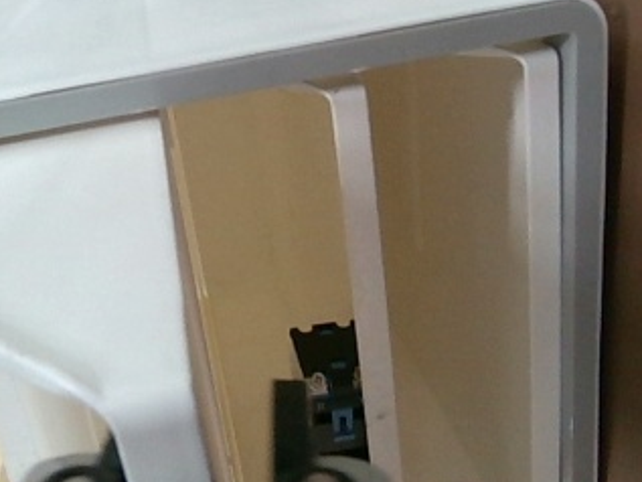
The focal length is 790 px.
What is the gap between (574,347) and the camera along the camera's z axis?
1.026 feet

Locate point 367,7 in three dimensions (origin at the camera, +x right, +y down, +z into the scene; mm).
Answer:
(16, -84, 275)

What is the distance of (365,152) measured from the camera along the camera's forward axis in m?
0.260

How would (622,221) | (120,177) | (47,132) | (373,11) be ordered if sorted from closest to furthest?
(120,177) → (47,132) → (373,11) → (622,221)

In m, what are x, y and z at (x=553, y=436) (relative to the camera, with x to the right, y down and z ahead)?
(0.094, 0.078, 0.336)

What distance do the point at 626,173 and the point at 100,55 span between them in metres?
0.186

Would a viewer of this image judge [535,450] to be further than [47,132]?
Yes

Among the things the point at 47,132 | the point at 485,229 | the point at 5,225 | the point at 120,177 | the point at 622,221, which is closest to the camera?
the point at 5,225

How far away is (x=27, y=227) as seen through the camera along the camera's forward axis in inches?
6.91

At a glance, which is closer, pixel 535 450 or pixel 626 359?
pixel 626 359

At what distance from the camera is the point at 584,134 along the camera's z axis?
27.3 centimetres

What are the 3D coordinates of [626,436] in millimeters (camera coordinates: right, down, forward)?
(115, 73, 316)

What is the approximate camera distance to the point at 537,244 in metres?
0.298

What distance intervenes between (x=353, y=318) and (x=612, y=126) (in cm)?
12.2

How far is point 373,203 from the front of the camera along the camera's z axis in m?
0.267

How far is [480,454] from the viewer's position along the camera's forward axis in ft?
1.325

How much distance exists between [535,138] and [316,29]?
89 millimetres

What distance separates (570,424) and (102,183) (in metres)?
0.222

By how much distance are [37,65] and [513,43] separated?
0.162 m

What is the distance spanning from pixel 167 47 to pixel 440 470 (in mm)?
286

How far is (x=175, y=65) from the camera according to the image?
229 millimetres

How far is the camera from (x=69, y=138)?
23.0cm

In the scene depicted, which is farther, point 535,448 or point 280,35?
point 535,448
